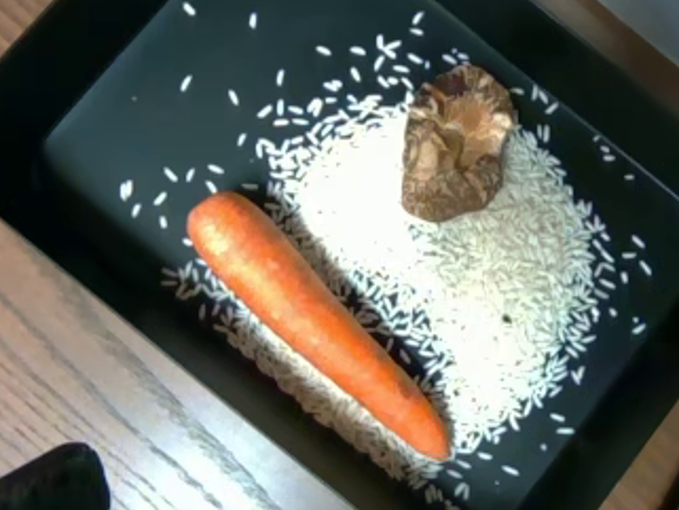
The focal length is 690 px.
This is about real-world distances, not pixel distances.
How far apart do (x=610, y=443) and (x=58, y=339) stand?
0.736 ft

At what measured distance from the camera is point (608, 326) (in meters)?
0.28

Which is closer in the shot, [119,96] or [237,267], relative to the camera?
[237,267]

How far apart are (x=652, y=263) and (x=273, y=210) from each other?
160 millimetres

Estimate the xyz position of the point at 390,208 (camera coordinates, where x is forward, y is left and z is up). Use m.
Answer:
(0.286, -0.022, 0.019)

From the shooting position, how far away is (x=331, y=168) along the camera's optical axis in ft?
0.95

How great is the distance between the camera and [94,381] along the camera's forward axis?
295mm

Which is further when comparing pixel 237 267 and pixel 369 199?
pixel 369 199

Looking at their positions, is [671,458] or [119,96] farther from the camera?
[119,96]

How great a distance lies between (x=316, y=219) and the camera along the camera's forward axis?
0.946ft

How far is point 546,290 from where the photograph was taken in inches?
10.94

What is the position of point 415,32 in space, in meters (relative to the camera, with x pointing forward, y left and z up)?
(0.291, -0.033, 0.096)

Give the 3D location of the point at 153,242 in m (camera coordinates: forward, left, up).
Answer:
(0.295, 0.075, 0.006)

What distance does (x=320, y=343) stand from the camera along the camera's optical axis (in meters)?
0.26

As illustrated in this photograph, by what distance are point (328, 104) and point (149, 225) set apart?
89 mm

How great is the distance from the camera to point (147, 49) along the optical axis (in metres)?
0.30

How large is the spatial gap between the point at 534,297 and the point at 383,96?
10.5cm

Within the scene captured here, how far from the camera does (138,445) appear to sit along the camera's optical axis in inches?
11.49

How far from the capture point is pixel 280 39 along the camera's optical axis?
295 mm

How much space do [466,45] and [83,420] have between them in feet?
0.73

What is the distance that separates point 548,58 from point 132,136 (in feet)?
0.57
